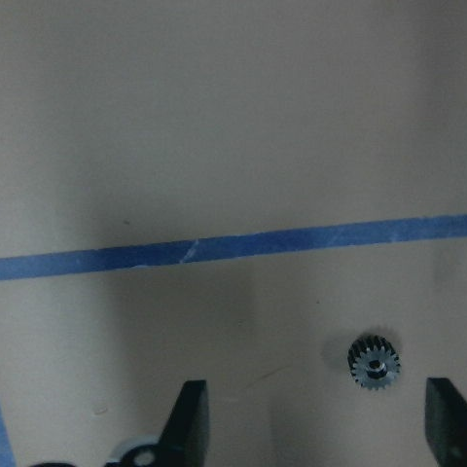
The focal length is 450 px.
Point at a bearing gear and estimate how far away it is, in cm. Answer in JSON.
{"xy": [373, 363], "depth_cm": 20.0}
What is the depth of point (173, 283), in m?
0.195
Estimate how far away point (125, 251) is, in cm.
19.2
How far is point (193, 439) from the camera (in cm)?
12.3
